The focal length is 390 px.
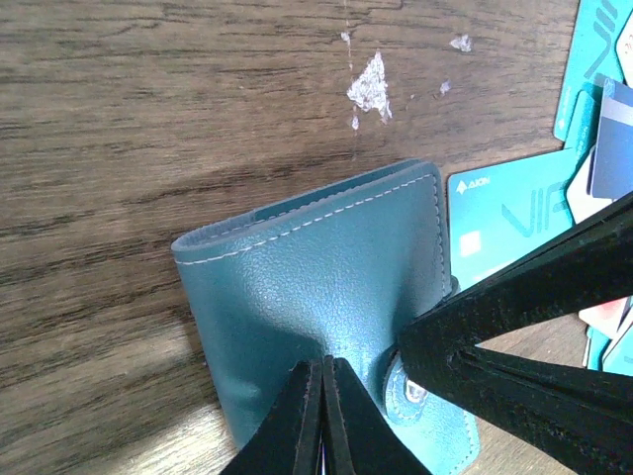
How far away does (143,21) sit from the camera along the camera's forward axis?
0.076 meters

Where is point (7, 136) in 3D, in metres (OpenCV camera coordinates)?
(-0.055, -0.019, 0.068)

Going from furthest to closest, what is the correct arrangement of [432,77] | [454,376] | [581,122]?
[581,122] > [432,77] > [454,376]

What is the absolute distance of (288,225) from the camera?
82 millimetres

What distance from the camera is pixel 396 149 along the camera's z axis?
11.8 cm

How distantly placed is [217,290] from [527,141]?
0.139m

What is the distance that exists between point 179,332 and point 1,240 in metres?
0.039

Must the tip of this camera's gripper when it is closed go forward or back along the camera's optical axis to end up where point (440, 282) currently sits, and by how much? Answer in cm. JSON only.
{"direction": "forward", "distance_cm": 2.2}

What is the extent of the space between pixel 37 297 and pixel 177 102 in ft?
0.157

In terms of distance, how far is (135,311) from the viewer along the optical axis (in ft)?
0.275

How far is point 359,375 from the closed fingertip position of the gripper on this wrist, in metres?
0.013

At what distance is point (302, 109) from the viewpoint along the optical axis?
98mm

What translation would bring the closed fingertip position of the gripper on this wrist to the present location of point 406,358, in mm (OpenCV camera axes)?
(23, -2, 11)

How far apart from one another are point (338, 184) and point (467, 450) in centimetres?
10.5

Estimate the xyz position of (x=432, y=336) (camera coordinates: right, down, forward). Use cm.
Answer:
(2.8, 2.4, 9.7)

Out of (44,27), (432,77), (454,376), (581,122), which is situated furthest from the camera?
(581,122)

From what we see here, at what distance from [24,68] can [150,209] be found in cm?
3.2

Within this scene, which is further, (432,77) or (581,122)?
(581,122)

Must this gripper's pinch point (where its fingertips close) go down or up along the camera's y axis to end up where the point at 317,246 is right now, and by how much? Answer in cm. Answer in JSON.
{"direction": "up", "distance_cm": 3.3}

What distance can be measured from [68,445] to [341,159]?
0.092 m

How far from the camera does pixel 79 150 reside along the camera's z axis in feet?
0.242

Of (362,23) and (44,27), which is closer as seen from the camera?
(44,27)

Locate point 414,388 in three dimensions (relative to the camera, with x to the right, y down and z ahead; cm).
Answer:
(2.7, 4.3, 11.1)

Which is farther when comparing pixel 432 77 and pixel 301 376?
pixel 432 77

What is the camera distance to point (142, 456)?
3.54 inches

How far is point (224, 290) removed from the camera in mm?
78

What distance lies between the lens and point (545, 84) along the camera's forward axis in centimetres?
15.6
